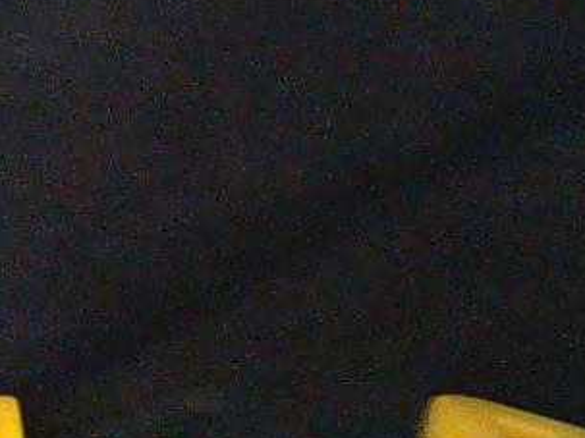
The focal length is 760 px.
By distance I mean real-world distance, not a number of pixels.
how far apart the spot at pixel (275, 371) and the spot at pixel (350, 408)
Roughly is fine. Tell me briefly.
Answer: Best guess: 11 millimetres.
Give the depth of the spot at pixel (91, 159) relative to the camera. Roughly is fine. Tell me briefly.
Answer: About 92 millimetres from the camera.
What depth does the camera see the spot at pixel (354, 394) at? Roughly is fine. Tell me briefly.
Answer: The spot at pixel (354, 394) sits about 101 millimetres away.
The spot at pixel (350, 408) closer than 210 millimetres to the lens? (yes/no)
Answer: yes
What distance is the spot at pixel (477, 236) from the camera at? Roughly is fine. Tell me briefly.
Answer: Roughly 90 millimetres from the viewpoint.
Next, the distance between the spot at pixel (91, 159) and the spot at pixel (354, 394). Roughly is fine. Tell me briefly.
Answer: My estimate is 45 millimetres.
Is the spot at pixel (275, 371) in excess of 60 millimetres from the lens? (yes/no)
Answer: yes
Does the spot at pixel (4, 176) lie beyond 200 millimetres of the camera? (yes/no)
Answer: no
